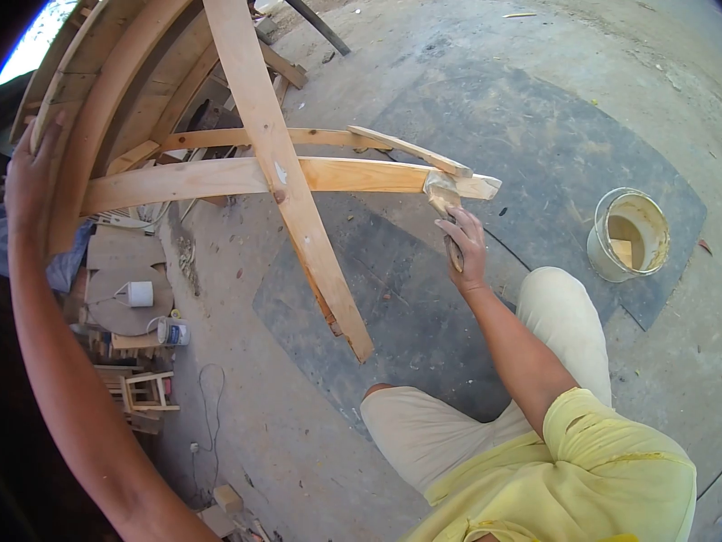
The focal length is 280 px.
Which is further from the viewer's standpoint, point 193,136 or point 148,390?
point 148,390

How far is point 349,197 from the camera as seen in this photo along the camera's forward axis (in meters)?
1.01

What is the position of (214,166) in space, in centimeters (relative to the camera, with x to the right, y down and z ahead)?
(-20.1, -14.0, 32.4)

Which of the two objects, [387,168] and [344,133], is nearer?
[387,168]

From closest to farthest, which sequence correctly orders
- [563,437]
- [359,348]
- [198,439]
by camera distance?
[563,437], [359,348], [198,439]

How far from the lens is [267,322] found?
3.731 feet

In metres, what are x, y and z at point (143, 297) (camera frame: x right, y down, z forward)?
(-1.386, 0.159, 1.379)

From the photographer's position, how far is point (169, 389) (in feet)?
6.07

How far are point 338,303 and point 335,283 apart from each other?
0.05 metres

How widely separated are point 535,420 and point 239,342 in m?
1.29

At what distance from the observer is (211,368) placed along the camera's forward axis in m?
1.35

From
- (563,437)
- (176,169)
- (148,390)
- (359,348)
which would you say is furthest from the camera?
(148,390)

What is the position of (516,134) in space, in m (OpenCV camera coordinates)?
(0.480, -0.434, 0.711)

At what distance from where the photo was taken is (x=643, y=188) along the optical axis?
1.515ft

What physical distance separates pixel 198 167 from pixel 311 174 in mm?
166

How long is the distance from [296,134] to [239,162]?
0.53 metres

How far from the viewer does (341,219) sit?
1.01 metres

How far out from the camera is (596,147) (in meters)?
0.56

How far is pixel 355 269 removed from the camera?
3.071ft

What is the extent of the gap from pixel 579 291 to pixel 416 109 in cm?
86.0

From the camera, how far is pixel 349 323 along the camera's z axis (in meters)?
0.56

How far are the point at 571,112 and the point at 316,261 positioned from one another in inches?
36.05

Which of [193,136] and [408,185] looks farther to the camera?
[193,136]
